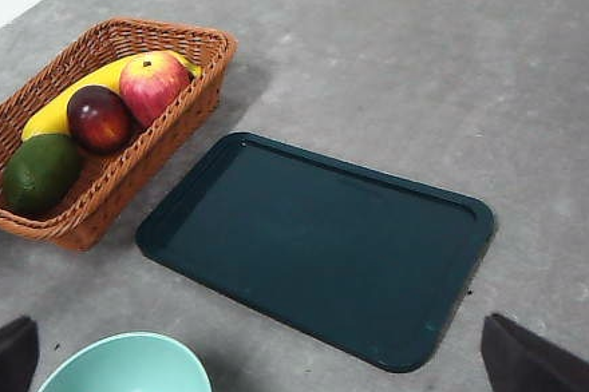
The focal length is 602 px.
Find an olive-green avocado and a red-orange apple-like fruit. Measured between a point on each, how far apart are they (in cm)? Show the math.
Olive-green avocado: at (42, 170), depth ≈ 54.3 cm
Red-orange apple-like fruit: at (153, 87), depth ≈ 57.1 cm
Difference across the image ≈ 12.4 cm
Depth difference = 57.1 − 54.3 = 2.8 cm
Total distance = √(difference across the image² + depth difference²) = √(12.4² + 2.8²) = 12.7 cm
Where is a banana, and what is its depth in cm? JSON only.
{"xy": [62, 99], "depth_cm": 61.8}
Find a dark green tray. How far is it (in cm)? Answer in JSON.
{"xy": [316, 245], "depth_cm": 49.0}
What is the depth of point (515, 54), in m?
0.620
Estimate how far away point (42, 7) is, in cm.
90.7
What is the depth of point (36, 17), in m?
0.889
